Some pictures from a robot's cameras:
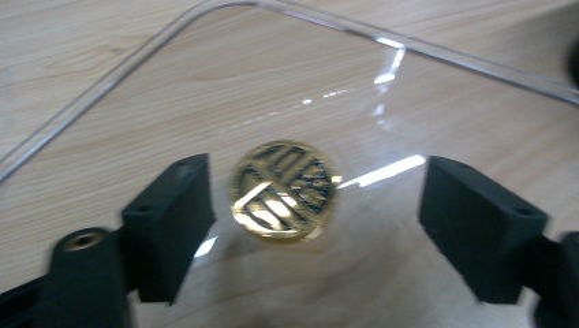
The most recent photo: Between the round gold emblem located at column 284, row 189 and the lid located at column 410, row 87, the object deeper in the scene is the lid.
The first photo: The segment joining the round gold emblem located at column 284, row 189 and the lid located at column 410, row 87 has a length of 102 millimetres.
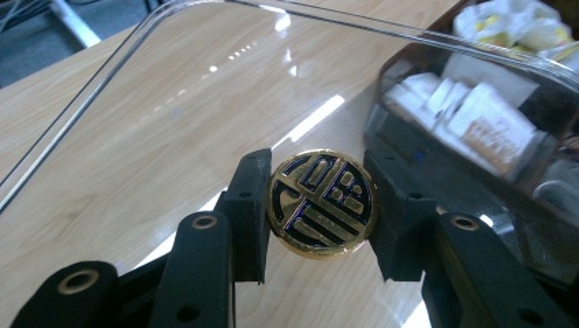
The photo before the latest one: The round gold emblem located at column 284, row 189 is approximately 31 millimetres in width.
